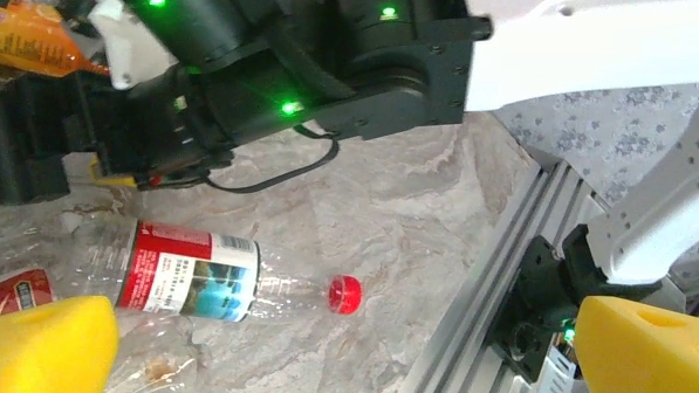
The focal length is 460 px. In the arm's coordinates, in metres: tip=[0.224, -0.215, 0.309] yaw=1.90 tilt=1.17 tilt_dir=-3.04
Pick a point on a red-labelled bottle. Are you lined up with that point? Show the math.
Red-labelled bottle: at (193, 273)
Where the gripper would land if lowered vertically: below the image
Gap right in the image ≈ 0.003 m
Gap up in the image ≈ 0.099 m
Image right, in the arm's axes = (cos(yaw), sin(yaw)) = (cos(1.90), sin(1.90)) = (-0.323, 0.946)
Image up, in the arm's axes = (-sin(yaw), cos(yaw)) = (-0.946, -0.323)
Move = gap right × image right + gap up × image up = 0.003 × (-0.323, 0.946) + 0.099 × (-0.946, -0.323) = (-0.095, -0.029) m
Target = tip + move = (0.224, -0.215) + (-0.095, -0.029) = (0.129, -0.244) m
Distance to move = √((-0.095)² + (-0.029)²) = 0.099 m
Lined up (within 0.02 m)? 0.099 ≥ 0.02, so no
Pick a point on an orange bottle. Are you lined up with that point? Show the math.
Orange bottle: at (9, 32)
Where the gripper would land if lowered vertically: below the image
Gap right in the image ≈ -0.173 m
Gap up in the image ≈ 0.261 m
Image right, in the arm's axes = (cos(yaw), sin(yaw)) = (cos(1.90), sin(1.90)) = (-0.323, 0.946)
Image up, in the arm's axes = (-sin(yaw), cos(yaw)) = (-0.946, -0.323)
Move = gap right × image right + gap up × image up = -0.173 × (-0.323, 0.946) + 0.261 × (-0.946, -0.323) = (-0.191, -0.248) m
Target = tip + move = (0.224, -0.215) + (-0.191, -0.248) = (0.033, -0.463) m
Distance to move = √((-0.191)² + (-0.248)²) = 0.313 m
Lined up (within 0.02 m)? 0.313 ≥ 0.02, so no
